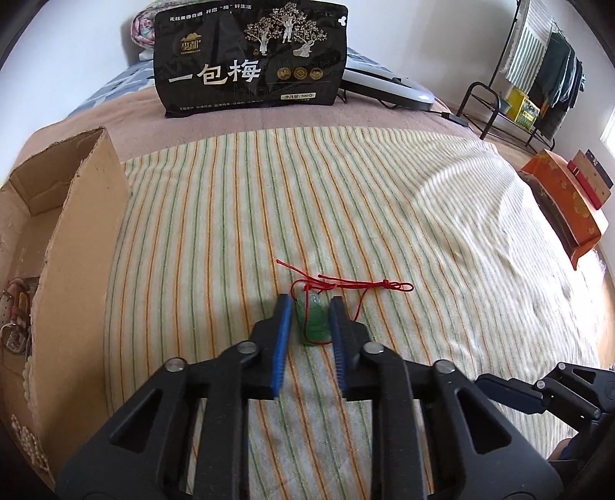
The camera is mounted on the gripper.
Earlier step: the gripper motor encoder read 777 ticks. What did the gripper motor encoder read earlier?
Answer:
777 ticks
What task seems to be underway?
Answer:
Picking up a small green pendant
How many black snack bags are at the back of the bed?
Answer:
There is one black bag.
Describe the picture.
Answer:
A black gripper with blue-tipped jaws reaches over a striped cloth toward a small green object on a red cord, with an open cardboard box to the left and a black bag behind.
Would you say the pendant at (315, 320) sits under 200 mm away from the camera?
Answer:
Yes
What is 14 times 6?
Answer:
14 times 6 is 84.
